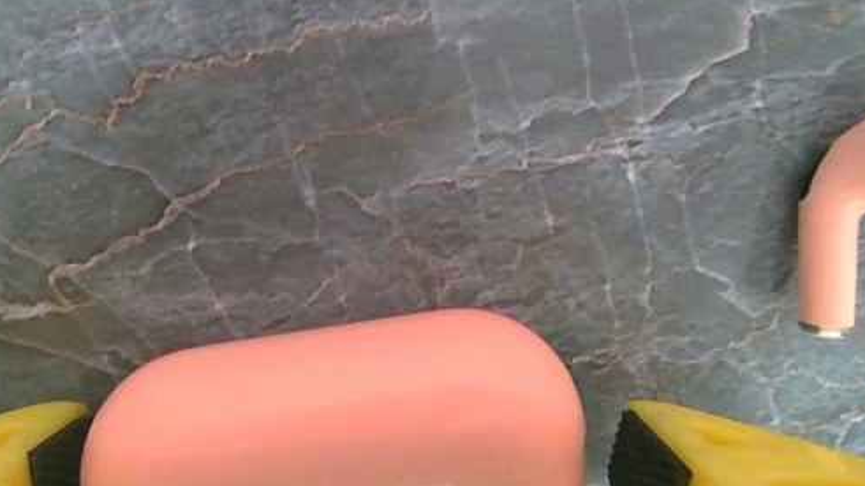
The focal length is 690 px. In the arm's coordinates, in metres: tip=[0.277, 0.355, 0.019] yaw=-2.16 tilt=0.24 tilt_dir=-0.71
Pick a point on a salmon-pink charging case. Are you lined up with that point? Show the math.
Salmon-pink charging case: at (333, 460)
Where the gripper would land: (356, 432)
Error right in the image ≈ -0.003 m
Error up in the image ≈ 0.009 m (as if seen from straight overhead; perspective puts the point's pixel below the landing spot)
Image right, in the arm's axes = (cos(yaw), sin(yaw)) = (cos(-2.16), sin(-2.16)) = (-0.556, -0.831)
Image up, in the arm's axes = (-sin(yaw), cos(yaw)) = (0.831, -0.556)
Move = error right × image right + error up × image up = -0.003 × (-0.556, -0.831) + 0.009 × (0.831, -0.556) = (0.009, -0.003) m
New position = tip + move = (0.277, 0.355) + (0.009, -0.003) = (0.286, 0.352) m
Length of the move = √(0.009² + (-0.003)²) = 0.009 m
Lined up (within 0.02 m)? 0.009 < 0.02, so yes
